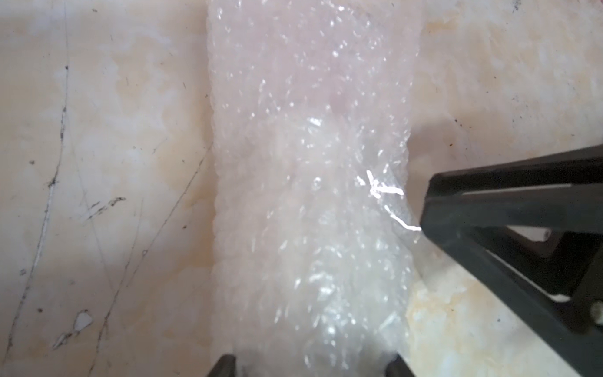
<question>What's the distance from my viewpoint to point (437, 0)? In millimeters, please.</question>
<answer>264</answer>
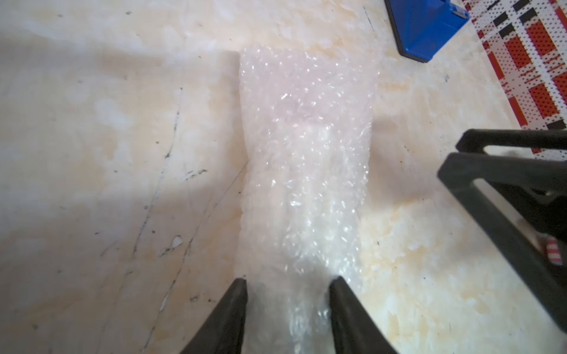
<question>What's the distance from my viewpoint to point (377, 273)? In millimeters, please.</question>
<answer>182</answer>
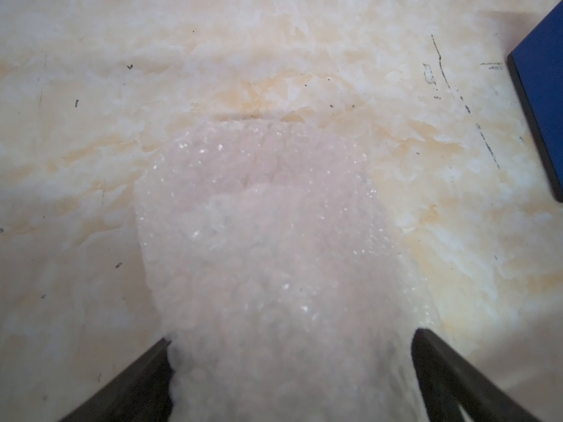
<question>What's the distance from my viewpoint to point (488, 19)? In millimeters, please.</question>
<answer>237</answer>
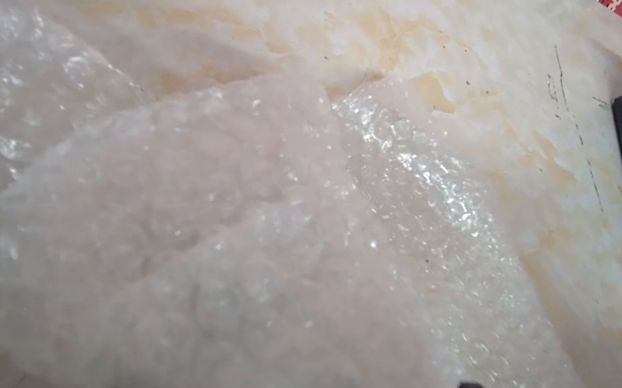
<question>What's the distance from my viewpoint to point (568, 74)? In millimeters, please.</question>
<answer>335</answer>
